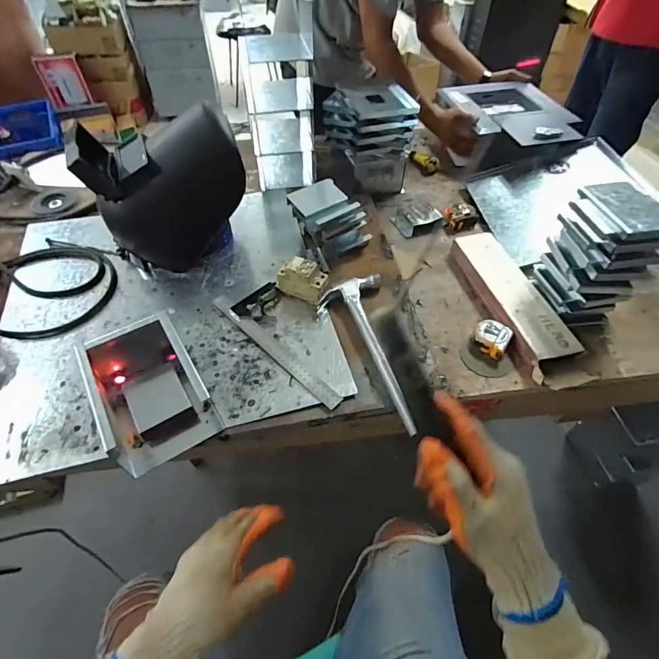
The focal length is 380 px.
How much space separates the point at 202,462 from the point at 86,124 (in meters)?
2.19

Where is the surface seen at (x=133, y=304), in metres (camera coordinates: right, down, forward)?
(-0.355, -0.046, 0.696)

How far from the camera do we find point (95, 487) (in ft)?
4.01

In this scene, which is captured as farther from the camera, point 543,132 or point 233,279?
point 543,132

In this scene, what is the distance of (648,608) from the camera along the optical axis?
3.452 ft

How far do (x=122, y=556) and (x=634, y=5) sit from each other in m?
2.34

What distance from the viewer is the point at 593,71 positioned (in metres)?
1.29

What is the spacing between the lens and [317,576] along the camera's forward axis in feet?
3.42

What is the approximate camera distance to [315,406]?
1.842ft

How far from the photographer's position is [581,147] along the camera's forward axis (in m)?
0.91

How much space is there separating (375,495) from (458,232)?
75.1cm

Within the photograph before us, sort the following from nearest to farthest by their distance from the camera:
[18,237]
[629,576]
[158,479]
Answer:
1. [18,237]
2. [629,576]
3. [158,479]

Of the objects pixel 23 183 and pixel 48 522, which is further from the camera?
pixel 48 522

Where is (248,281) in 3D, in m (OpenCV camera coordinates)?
(-0.154, -0.091, 0.734)

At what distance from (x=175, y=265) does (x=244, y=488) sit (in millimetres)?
781

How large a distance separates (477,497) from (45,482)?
1.25m

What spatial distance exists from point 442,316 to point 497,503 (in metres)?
0.42

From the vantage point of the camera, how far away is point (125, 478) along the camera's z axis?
1301 millimetres

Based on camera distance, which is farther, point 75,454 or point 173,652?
point 75,454

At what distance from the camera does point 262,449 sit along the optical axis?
62.1 centimetres

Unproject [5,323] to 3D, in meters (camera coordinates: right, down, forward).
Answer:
(-0.563, -0.011, 0.669)

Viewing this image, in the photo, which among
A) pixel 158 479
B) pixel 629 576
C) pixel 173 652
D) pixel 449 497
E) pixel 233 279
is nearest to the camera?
pixel 449 497

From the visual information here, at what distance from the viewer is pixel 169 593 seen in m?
0.39
